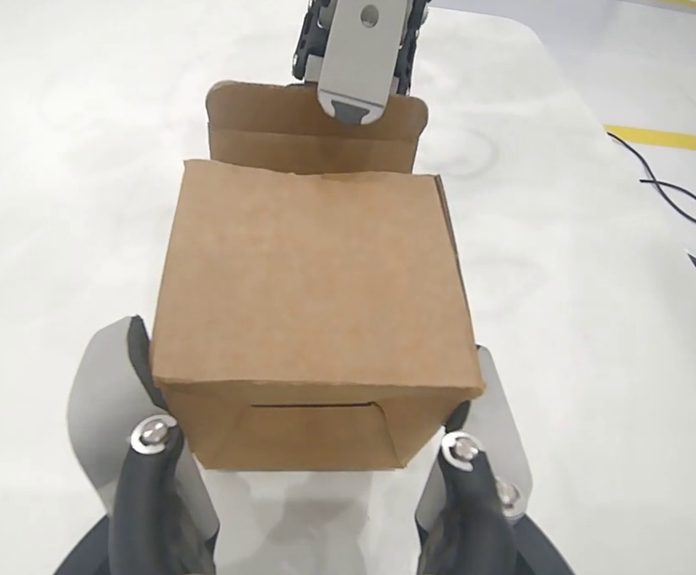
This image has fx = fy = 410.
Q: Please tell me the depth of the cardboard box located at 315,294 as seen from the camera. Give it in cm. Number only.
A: 11
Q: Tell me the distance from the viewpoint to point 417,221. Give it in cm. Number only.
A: 13
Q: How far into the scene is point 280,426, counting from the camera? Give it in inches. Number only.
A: 4
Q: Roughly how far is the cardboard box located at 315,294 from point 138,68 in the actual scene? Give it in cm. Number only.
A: 33
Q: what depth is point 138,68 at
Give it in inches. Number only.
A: 13
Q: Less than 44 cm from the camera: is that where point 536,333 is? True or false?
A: true
